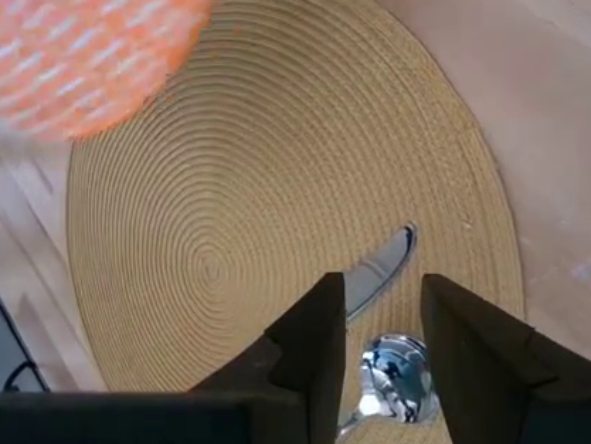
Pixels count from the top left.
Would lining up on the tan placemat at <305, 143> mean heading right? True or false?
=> false
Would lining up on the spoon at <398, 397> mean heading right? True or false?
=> true
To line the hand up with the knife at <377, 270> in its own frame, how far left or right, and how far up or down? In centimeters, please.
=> 0.5 to the right; 4.8 down
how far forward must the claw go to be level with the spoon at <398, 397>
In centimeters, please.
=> 7.4
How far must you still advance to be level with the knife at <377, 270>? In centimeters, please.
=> 10.8
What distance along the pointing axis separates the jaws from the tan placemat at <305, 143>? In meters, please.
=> 0.146
